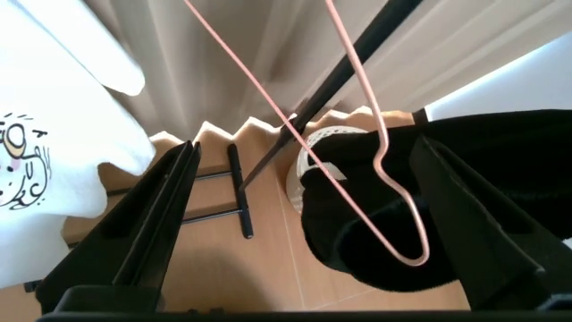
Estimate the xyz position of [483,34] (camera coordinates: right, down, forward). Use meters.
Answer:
(0.596, -0.374, 0.874)

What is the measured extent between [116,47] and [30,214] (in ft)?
1.14

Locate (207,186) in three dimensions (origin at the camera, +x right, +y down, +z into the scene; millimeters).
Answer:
(-320, 113, 1223)

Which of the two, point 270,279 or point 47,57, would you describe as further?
point 270,279

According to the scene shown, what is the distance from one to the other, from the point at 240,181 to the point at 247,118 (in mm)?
268

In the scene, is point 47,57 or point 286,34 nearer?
point 47,57

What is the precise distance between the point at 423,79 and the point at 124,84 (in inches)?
42.40

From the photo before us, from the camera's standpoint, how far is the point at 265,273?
1188 millimetres

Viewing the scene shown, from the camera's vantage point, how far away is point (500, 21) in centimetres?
81.8

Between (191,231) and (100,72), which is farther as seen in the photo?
(191,231)

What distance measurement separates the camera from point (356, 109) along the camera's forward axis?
1486 mm

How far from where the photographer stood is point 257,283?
1.17m

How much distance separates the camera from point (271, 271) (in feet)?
3.92

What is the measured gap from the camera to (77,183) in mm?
642

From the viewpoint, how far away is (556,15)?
0.85 metres

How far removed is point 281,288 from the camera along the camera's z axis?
3.893ft

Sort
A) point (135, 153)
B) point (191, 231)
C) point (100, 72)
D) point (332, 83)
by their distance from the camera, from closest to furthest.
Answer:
point (332, 83)
point (100, 72)
point (135, 153)
point (191, 231)

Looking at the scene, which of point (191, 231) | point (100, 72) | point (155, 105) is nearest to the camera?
point (100, 72)

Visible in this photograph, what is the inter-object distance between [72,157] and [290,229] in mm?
866

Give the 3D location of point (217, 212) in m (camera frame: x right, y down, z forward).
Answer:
(-0.274, 0.218, 1.204)

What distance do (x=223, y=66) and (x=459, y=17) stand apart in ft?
2.05

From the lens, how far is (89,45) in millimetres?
392

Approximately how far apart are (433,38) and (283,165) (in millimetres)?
760
